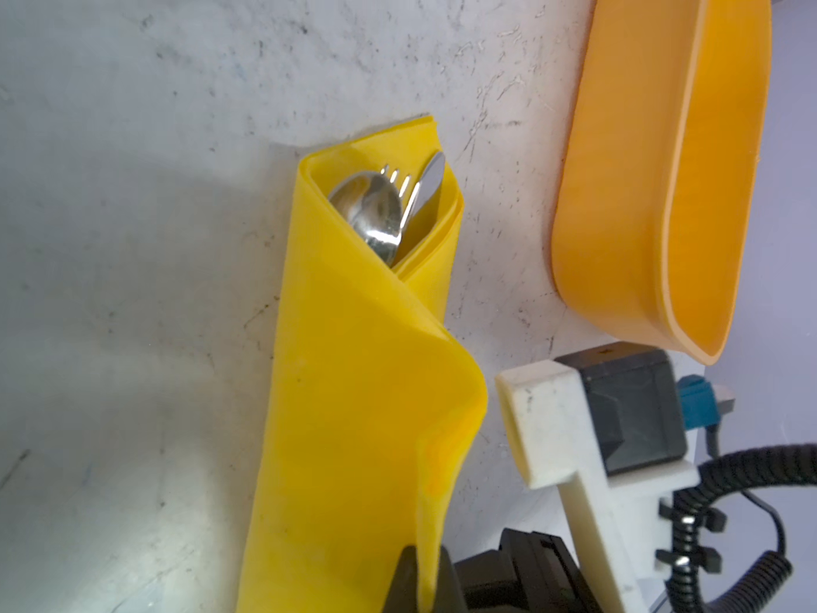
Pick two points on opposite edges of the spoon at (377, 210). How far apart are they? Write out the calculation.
True size ≈ 2.7 cm
Opposite edges: (347, 178), (401, 236)
Size in the image = √((401 − 347)² + (236 − 178)²) = 79 px
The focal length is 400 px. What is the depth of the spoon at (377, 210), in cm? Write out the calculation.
Distance from the camera = focal length × true size ÷ size in the image = 400 × 2.7 ÷ 79 = 13.7 cm
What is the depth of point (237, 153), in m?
0.116
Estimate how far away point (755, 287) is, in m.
0.524
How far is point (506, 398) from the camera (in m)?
0.113
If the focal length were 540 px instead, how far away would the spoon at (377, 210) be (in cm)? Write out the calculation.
Distance from the camera = focal length × true size ÷ size in the image = 540 × 2.7 ÷ 79 = 18.5 cm
